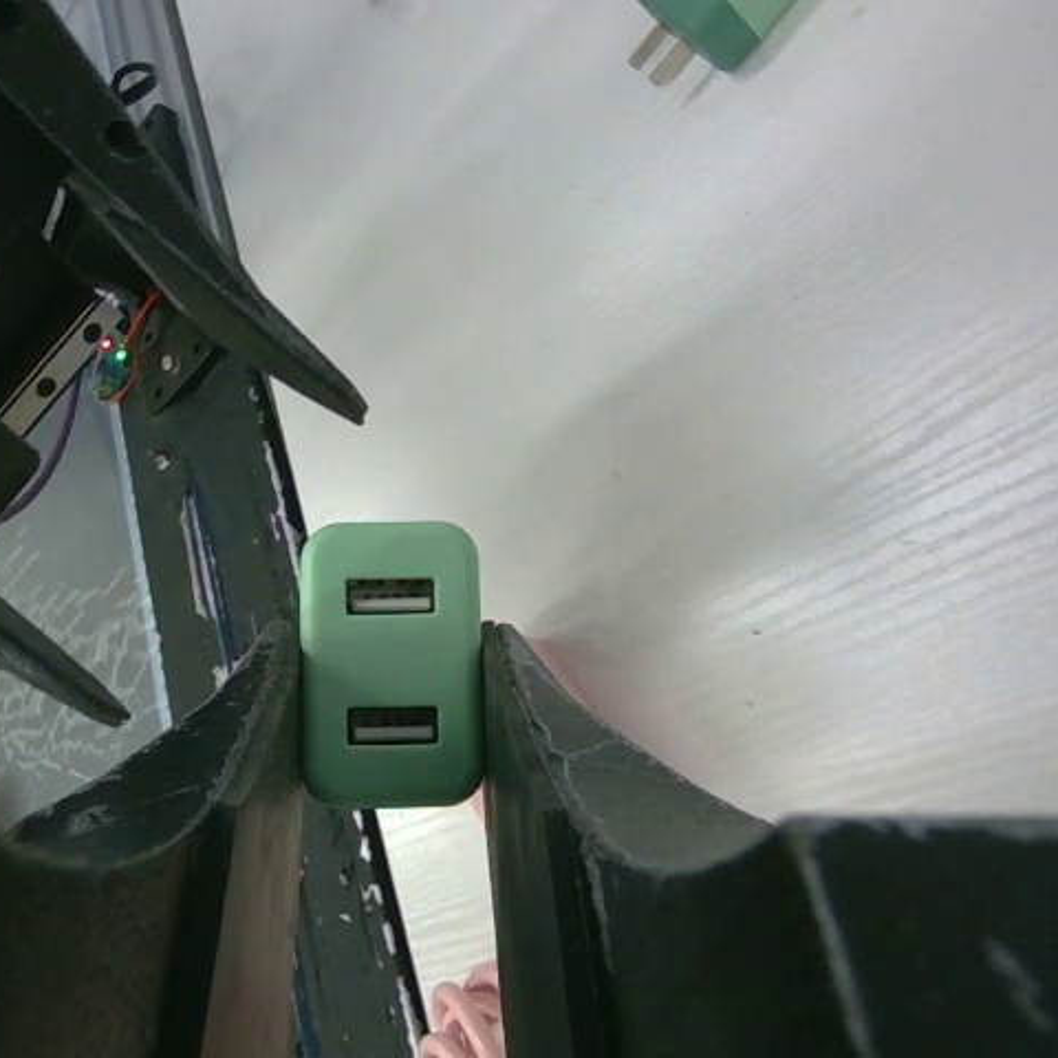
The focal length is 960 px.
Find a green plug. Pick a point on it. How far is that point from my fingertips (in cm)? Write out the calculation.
Where the fingertips would meet: at (395, 639), depth ≈ 15.0 cm
Green plug: at (386, 571), depth ≈ 13.4 cm
Ahead = object depth − fingertip depth = 13.4 − 15.0 = -1.6 cm
Right of the fingertips ≈ -0.1 cm
Down from the fingertips ≈ -1.1 cm
Distance = √(ahead² + right² + down²) = √((-1.6)² + (-0.1)² + (-1.1)²) = 1.9 cm
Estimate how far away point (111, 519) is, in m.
0.558
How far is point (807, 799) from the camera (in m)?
0.258
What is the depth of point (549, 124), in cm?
36.0
